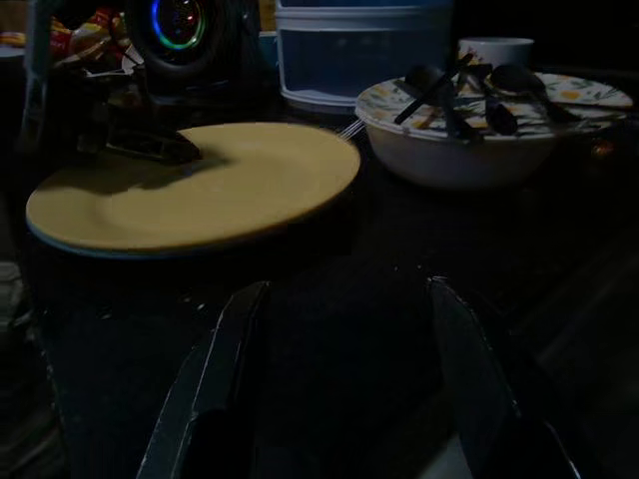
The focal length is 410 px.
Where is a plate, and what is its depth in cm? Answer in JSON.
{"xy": [200, 185], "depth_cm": 28.6}
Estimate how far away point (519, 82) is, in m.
0.32
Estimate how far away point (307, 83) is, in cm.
54.0
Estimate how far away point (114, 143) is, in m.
0.29
